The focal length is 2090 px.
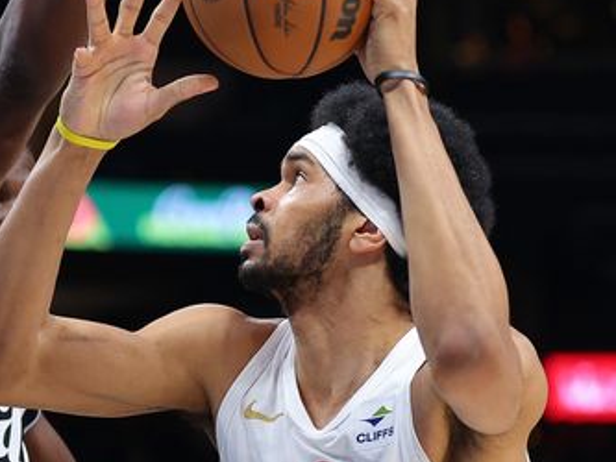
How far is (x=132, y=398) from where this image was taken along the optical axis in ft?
13.8

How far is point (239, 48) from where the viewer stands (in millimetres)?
4194

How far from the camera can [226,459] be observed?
4.16 meters

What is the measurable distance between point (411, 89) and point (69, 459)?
1626 mm

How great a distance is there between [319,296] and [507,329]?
612 mm

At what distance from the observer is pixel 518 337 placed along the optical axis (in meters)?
3.73

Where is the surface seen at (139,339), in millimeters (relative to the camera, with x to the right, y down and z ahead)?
(-341, 219, 4235)

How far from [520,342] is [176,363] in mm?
858

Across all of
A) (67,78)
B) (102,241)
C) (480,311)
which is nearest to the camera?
(480,311)

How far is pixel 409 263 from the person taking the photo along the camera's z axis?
12.0 feet

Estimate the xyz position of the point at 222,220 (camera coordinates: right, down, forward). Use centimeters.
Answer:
(-101, -12, 2479)

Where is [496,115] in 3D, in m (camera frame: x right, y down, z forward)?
(2.51, -1.54, 27.96)

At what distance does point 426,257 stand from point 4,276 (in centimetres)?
80

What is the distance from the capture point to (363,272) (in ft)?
13.6

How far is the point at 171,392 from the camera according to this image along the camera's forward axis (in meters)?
4.29

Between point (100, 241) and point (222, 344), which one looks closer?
point (222, 344)

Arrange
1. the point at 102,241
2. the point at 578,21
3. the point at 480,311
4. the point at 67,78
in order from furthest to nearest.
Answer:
the point at 578,21, the point at 102,241, the point at 67,78, the point at 480,311

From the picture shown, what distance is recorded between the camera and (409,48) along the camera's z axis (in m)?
3.87

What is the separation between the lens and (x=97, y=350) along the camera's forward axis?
4.14 m

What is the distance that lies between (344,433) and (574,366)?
67.6 feet

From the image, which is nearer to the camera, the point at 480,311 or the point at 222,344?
the point at 480,311

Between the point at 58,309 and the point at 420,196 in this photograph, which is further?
the point at 58,309

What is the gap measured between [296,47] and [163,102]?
0.35 metres
